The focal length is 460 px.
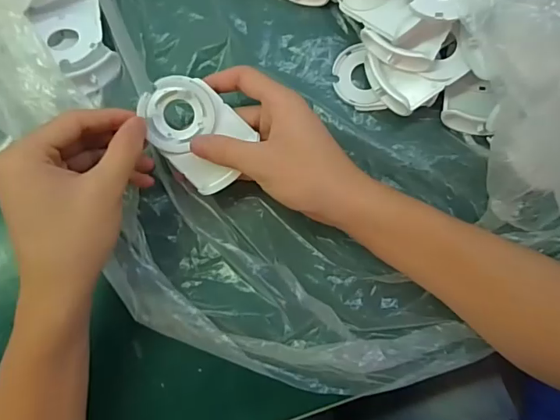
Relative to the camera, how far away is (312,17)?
0.379 metres

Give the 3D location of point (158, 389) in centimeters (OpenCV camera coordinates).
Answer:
(-8.4, 12.5, 34.5)

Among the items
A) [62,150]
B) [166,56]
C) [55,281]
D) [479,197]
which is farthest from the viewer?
[166,56]

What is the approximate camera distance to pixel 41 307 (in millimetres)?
267

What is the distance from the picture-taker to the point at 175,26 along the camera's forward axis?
14.96 inches

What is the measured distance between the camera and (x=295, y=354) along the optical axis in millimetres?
318

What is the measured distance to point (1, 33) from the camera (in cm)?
32.1

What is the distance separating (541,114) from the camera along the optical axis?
0.950 feet

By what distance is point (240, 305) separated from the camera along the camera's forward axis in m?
0.334

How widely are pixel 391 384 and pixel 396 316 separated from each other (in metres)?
0.046

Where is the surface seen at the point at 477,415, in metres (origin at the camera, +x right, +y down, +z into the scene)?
(0.203, 0.208, 0.479)

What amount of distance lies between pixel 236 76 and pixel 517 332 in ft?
0.818

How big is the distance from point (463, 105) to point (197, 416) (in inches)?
11.74

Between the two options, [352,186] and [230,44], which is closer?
[352,186]

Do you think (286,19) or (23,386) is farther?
(286,19)

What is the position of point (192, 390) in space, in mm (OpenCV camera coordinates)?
(-60, 125, 341)

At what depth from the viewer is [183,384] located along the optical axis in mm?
343

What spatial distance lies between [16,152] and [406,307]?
266mm

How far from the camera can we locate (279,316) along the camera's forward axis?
332 millimetres

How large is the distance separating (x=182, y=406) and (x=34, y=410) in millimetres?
95

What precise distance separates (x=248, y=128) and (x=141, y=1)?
164 millimetres

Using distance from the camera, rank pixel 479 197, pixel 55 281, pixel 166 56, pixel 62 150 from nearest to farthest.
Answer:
pixel 55 281 < pixel 62 150 < pixel 479 197 < pixel 166 56
